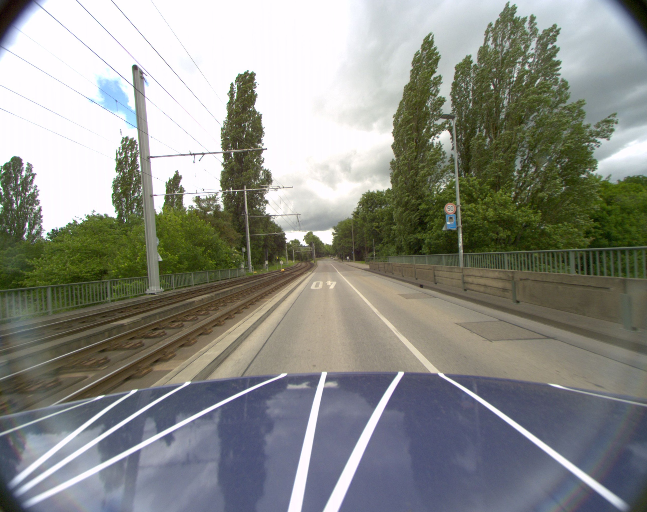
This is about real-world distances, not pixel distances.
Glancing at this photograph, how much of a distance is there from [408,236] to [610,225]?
24.9m

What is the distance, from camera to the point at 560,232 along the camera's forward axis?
18896 millimetres

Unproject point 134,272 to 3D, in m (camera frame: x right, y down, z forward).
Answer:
(-12.65, 0.90, 15.10)

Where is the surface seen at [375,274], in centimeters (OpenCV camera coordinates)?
(457, 146, 2054)

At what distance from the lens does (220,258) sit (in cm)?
2208

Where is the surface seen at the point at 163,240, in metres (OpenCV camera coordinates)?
(-11.74, -1.31, 16.51)

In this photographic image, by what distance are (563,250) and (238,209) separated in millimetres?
38691

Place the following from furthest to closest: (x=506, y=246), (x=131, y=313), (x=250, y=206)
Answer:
1. (x=250, y=206)
2. (x=506, y=246)
3. (x=131, y=313)

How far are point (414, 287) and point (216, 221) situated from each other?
23828 mm

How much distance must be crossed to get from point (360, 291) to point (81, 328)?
10217 mm

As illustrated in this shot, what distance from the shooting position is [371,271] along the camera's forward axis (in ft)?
74.0

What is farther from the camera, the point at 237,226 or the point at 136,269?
the point at 237,226

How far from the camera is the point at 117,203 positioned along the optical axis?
35.8 m

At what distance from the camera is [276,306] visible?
7.69m

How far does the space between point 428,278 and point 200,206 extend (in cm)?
2600

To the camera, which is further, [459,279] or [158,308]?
[158,308]

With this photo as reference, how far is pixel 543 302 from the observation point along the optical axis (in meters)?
4.88

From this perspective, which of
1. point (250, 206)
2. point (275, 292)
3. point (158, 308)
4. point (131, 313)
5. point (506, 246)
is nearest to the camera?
point (131, 313)

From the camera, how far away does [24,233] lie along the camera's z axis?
41400mm

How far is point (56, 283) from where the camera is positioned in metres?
18.5

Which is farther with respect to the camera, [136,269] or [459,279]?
[136,269]

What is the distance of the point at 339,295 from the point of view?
10350 mm

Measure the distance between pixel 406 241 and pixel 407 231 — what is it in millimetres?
1693
